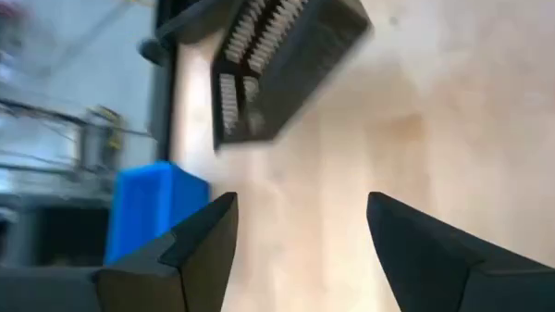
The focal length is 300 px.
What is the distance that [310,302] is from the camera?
26.7 centimetres

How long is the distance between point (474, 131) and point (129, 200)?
1.245 feet

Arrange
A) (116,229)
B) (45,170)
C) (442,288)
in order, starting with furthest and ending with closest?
(45,170)
(116,229)
(442,288)

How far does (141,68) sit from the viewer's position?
7.603 ft

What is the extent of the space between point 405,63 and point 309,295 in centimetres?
22.0

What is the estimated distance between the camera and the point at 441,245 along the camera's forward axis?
0.217ft

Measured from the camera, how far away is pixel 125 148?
7.424ft

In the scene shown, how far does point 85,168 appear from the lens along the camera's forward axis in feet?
7.900

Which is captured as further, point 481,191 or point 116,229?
point 116,229

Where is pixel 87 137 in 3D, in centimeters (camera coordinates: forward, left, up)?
(249.0, 160.2, 15.6)

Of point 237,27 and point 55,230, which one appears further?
point 55,230

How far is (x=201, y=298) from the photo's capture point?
71 mm

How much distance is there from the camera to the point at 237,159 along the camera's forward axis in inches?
14.07

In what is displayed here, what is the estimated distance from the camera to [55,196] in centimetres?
205.8

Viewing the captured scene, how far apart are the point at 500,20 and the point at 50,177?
3.112 meters

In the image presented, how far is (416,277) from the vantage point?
0.247 ft

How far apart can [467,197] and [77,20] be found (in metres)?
4.483

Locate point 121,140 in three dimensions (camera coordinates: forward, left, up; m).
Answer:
(2.315, 1.217, 0.123)

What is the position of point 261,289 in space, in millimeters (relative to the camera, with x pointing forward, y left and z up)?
(302, 17, -135)

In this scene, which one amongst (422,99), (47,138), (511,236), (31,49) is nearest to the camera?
(511,236)

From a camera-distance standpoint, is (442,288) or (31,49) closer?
(442,288)

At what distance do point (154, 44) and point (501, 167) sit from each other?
47.2 centimetres

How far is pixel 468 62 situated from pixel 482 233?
0.412ft
